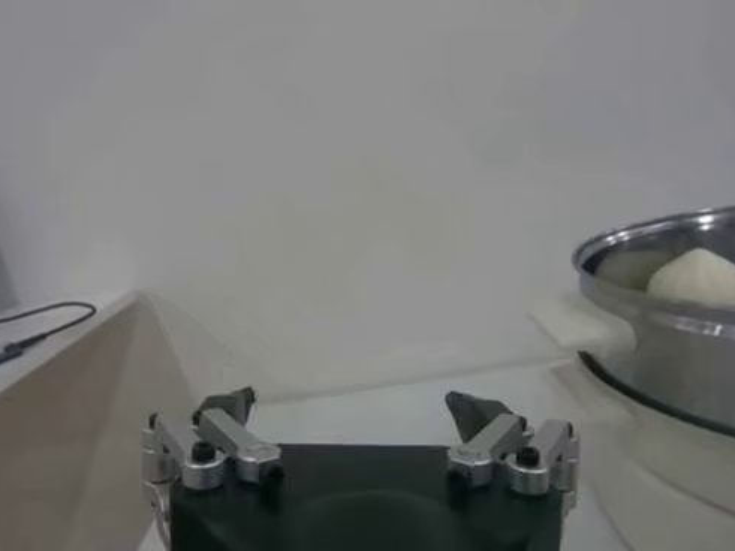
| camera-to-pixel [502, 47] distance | 594 mm |
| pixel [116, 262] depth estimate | 642 mm |
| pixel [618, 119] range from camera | 617 mm |
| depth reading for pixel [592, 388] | 358 mm |
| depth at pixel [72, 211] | 625 mm |
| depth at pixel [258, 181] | 622 mm |
